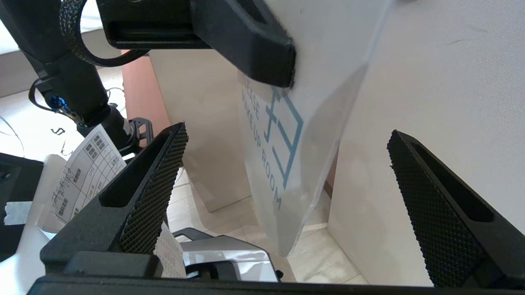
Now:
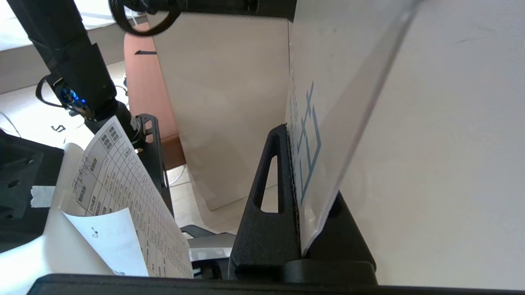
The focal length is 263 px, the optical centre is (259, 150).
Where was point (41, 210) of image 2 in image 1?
[15, 227]
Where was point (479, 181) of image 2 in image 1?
[474, 184]
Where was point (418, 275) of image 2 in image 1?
[417, 277]
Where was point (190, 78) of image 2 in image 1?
[185, 81]
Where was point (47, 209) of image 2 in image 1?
[22, 226]
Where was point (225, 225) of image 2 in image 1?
[224, 227]
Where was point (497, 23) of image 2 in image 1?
[489, 24]
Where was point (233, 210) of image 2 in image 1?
[231, 211]
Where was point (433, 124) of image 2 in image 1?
[428, 126]
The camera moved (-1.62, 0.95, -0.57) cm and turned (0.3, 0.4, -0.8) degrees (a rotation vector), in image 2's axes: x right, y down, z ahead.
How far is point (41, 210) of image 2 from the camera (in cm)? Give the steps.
Same point in image 1: (15, 227)
Lens distortion: small
Without the rotation = (15, 227) rotated by (-0.3, -0.4, 0.8) degrees = (10, 226)
Shift in x = 10 - 41 = -31 px
Pixels from centre = 10 - 259 = -249 px
Depth = (focal length * move right - pixels from centre * move ahead) / shift = (263 * (-1.62) - (-249) * (-0.57)) / (-31) = (-426.06 - 141.93) / (-31) = -567.99 / (-31) = 18.3 cm
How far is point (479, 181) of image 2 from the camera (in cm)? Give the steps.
Same point in image 1: (474, 184)
Lens distortion: too large to triangulate
Depth by eye ~ 36.7 cm
